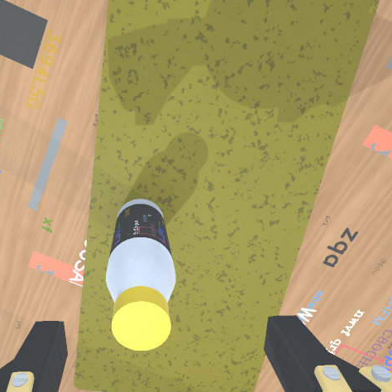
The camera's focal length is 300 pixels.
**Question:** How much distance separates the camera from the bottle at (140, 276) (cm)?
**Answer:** 16.4

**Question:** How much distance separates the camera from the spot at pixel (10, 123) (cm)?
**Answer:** 23.6

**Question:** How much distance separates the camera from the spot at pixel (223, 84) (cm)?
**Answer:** 26.1

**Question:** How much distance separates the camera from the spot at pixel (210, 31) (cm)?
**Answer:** 24.7

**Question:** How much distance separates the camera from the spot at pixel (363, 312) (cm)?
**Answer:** 36.2

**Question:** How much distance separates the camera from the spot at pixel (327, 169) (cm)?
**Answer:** 30.4

